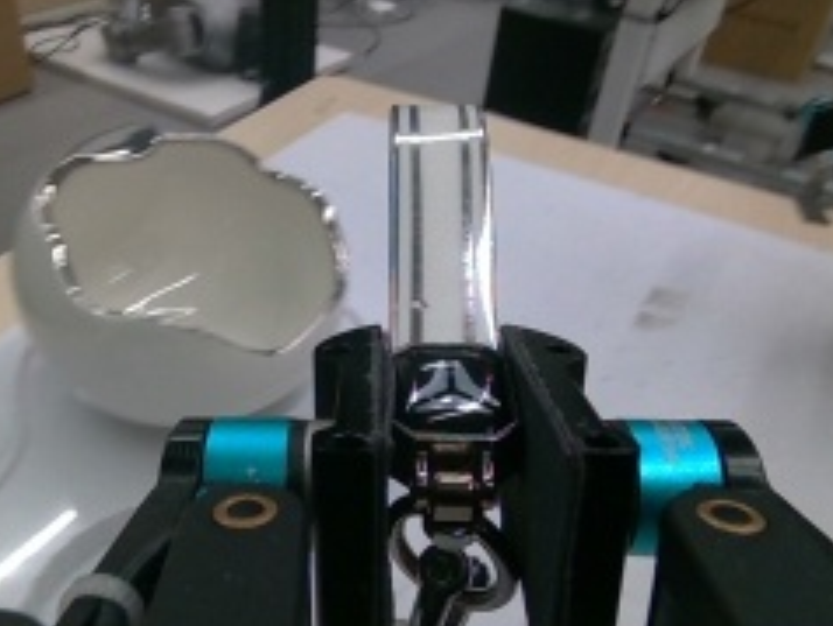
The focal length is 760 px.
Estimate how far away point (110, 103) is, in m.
2.18
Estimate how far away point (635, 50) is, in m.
1.96
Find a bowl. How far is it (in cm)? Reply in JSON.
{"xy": [180, 253], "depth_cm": 35.7}
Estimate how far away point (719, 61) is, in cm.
286.2
